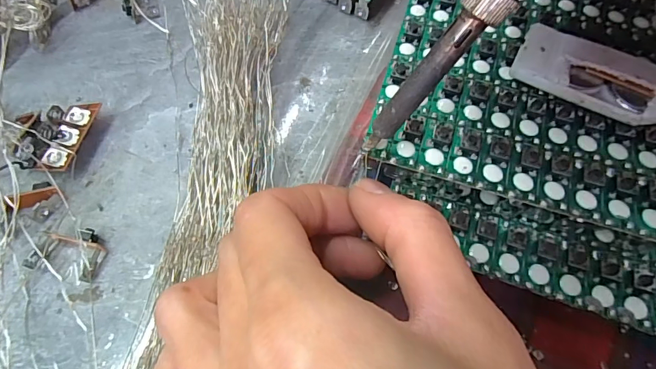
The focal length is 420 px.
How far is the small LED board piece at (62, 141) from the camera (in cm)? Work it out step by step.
Opposite edges: (15, 120), (95, 120)
Physical span ≈ 3.4 cm
Apparent span = 95 - 15 = 80 px
Distance from the camera = focal length · physical span / apparent span = 420 · 3.4 / 80 = 17.9 cm
